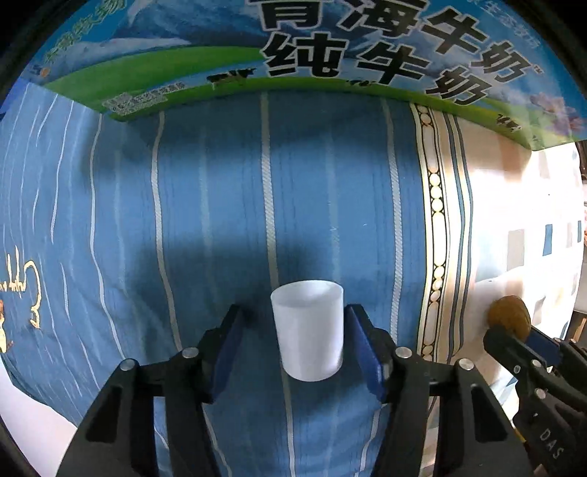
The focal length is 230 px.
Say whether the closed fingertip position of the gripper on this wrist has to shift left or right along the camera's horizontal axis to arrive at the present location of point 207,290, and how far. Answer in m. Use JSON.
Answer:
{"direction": "left", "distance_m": 0.047}

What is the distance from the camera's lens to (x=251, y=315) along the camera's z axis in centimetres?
12.0

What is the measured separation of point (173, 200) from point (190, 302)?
2.32 inches

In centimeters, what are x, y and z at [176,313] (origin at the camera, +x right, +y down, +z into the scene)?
(-7.0, 3.9, 12.0)

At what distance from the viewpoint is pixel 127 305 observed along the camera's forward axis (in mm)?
118

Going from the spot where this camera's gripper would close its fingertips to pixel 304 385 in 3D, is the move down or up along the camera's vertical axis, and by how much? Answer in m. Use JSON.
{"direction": "down", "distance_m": 0.053}

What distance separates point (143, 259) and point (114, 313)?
0.176ft

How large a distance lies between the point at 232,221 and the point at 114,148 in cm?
10.3

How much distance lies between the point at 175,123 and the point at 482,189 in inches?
7.79

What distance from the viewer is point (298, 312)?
0.299ft

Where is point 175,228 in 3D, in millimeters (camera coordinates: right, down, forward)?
(-64, -12, 113)

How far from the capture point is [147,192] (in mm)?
110

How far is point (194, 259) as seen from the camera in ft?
0.381

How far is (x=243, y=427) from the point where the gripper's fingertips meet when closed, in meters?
0.111

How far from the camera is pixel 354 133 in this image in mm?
107

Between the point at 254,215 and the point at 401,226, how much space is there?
8.0 cm

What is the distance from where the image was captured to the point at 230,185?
111mm

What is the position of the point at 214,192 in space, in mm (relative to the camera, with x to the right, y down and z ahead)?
(-41, -30, 111)

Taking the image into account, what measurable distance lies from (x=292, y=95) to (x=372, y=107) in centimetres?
4.5

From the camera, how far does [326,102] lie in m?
0.104

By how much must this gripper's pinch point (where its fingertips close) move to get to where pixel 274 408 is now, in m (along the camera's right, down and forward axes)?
(-0.013, 0.077, 0.000)

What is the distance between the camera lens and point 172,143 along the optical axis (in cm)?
10.6
